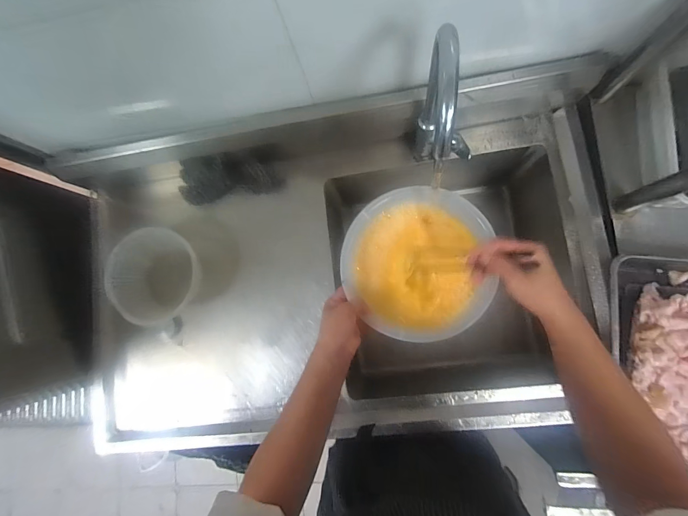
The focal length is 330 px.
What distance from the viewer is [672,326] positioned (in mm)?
611

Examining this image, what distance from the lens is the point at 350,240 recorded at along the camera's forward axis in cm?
59.7

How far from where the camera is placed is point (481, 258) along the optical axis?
49.7cm

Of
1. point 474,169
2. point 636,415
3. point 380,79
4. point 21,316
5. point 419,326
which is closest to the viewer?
point 636,415

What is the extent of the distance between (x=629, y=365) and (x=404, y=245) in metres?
0.486

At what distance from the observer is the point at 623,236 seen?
0.721 metres

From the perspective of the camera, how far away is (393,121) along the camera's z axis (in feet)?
2.468

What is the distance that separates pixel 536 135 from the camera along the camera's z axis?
75.4 cm

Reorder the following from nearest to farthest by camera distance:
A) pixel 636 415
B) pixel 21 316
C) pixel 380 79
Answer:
1. pixel 636 415
2. pixel 380 79
3. pixel 21 316

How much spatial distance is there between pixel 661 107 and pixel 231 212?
3.083ft

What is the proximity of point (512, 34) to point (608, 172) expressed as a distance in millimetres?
367

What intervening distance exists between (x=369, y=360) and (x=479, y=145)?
0.650 m

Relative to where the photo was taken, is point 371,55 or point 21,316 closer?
point 371,55

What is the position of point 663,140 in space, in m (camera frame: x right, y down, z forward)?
(0.630, -0.232, 0.648)

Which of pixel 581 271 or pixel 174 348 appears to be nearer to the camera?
pixel 581 271

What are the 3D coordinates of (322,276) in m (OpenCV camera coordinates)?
(-0.051, 0.043, 0.783)

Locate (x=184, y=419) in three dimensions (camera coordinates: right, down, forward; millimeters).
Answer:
(-384, 389, 789)

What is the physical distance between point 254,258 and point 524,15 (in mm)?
737

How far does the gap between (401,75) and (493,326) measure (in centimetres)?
72.0

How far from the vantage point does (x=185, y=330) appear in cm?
80.0

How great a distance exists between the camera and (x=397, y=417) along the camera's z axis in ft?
2.351

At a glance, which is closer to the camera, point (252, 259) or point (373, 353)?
point (252, 259)

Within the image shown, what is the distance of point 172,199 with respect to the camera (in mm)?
818
